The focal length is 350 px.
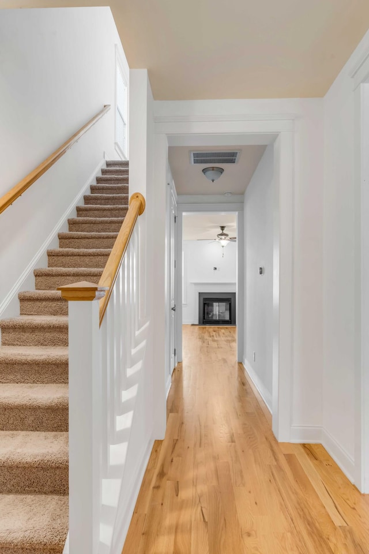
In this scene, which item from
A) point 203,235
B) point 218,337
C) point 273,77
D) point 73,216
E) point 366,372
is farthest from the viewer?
point 203,235

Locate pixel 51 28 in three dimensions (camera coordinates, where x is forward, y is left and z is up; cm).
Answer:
(307, 117, 218)

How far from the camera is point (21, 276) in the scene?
2613 mm

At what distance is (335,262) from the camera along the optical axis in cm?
235

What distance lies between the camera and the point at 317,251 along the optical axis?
2576 mm

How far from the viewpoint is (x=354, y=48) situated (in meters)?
2.03

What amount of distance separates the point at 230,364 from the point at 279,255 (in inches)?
109

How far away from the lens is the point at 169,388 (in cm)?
378

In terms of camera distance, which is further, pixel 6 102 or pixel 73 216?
pixel 73 216

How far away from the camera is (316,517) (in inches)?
68.7

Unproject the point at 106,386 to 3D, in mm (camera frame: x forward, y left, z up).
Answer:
(1335, 298, -420)

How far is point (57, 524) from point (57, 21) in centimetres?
386

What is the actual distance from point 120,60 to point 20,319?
5.24m

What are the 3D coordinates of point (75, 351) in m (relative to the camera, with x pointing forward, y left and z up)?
(1.11, 0.35, -0.24)

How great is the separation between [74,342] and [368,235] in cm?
168

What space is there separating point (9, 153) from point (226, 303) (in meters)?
8.14

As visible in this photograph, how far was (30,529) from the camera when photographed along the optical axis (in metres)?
1.31

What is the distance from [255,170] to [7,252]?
9.15 ft

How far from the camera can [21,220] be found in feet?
8.50

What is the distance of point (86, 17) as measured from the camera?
4172mm

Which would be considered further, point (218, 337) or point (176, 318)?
point (218, 337)

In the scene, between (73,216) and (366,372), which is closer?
(366,372)

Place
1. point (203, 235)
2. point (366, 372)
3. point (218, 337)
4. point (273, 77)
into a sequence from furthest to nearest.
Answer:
point (203, 235), point (218, 337), point (273, 77), point (366, 372)
